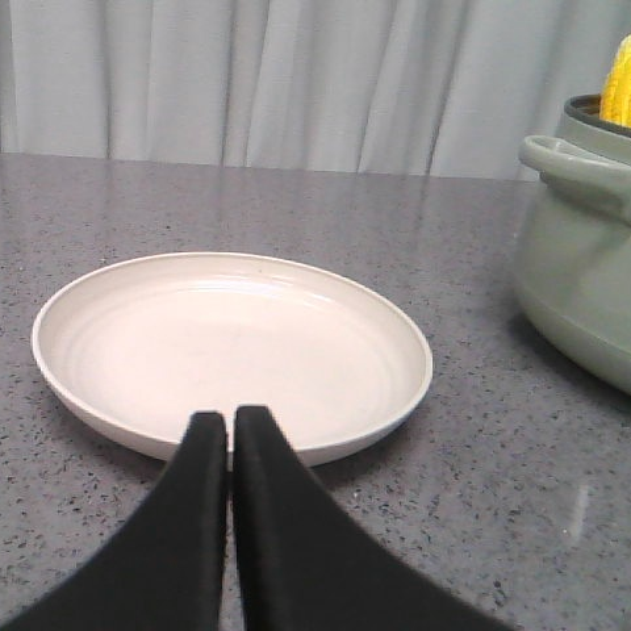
Prompt: How far is the white plate in front of your fingers, counting only the direction they point?
(a) 11.6 centimetres (b) 21.2 centimetres (c) 6.3 centimetres
Response: (b) 21.2 centimetres

